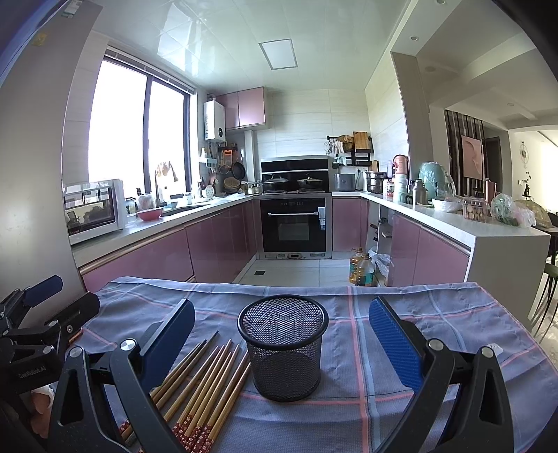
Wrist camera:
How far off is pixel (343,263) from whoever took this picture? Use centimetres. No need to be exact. 236
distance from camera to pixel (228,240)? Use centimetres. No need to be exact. 185
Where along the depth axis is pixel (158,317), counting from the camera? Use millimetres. 338
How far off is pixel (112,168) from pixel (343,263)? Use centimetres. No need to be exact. 243
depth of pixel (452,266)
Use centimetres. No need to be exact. 56
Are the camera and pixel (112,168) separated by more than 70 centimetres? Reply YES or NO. YES
